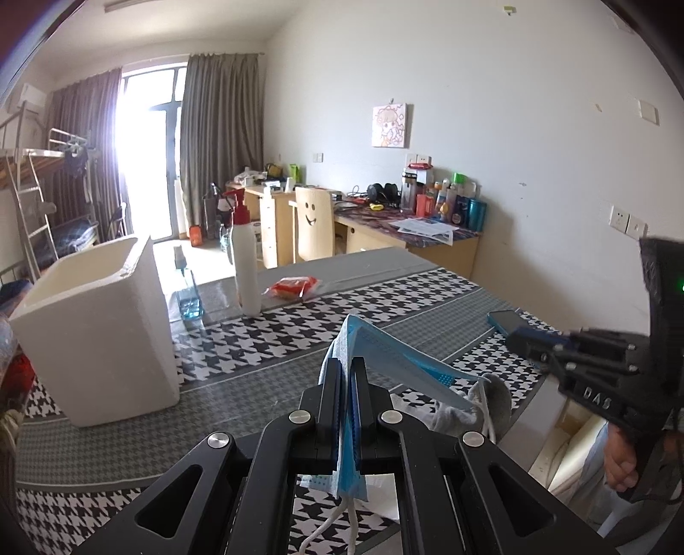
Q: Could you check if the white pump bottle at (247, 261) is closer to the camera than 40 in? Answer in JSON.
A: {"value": true}
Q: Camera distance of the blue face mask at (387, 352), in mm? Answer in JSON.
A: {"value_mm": 129}
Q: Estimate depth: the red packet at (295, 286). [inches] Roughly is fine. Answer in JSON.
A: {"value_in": 18}
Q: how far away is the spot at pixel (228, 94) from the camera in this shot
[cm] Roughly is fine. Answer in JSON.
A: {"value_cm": 253}
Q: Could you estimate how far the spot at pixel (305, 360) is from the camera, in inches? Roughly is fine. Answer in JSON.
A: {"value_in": 13}
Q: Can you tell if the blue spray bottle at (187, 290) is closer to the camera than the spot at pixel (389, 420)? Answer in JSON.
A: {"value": false}
